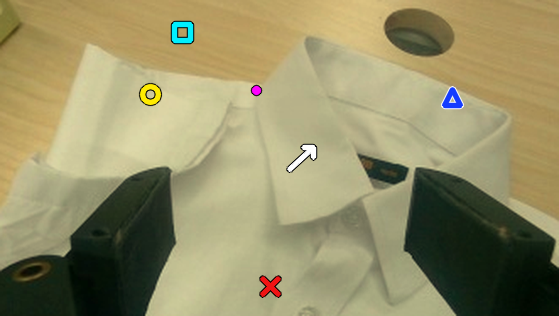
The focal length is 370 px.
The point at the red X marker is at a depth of 17.8 cm.
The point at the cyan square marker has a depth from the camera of 26.1 cm.
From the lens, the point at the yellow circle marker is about 22.5 cm away.
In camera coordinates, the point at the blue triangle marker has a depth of 20.9 cm.
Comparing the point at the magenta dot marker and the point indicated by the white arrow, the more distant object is the point at the magenta dot marker.
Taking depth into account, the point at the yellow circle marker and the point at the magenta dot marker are 6.5 cm apart.
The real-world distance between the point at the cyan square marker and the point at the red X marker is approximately 18.5 cm.
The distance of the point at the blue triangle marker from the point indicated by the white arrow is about 8.4 cm.
